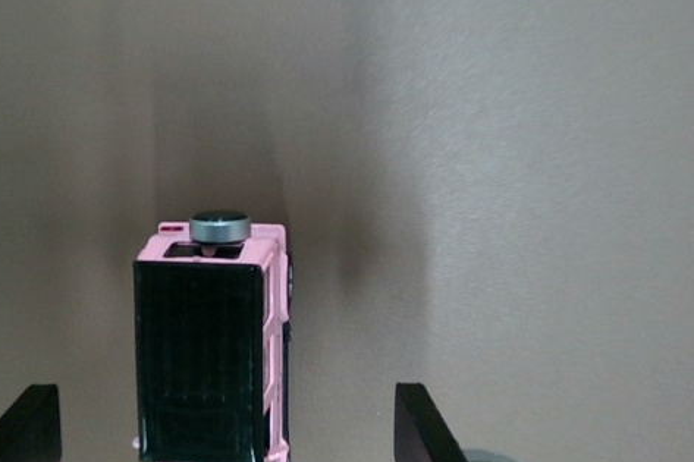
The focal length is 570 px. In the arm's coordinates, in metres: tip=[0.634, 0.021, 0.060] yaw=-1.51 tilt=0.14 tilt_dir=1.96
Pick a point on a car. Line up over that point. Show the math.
Car: pixel (212, 275)
Where the gripper would land: (239, 367)
Error right in the picture ≈ -0.008 m
Error up in the picture ≈ 0.030 m
Picture right, in the arm's axes = (cos(yaw), sin(yaw)) = (cos(-1.51), sin(-1.51)) = (0.061, -0.998)
Picture up, in the arm's axes = (-sin(yaw), cos(yaw)) = (0.998, 0.061)
Move = error right × picture right + error up × picture up = -0.008 × (0.061, -0.998) + 0.030 × (0.998, 0.061) = (0.029, 0.010) m
New position = tip + move = (0.634, 0.021) + (0.029, 0.010) = (0.663, 0.031) m
Distance to move = √(0.029² + 0.010²) = 0.031 m
Already lined up (within 0.02 m)? 0.031 ≥ 0.02, so no
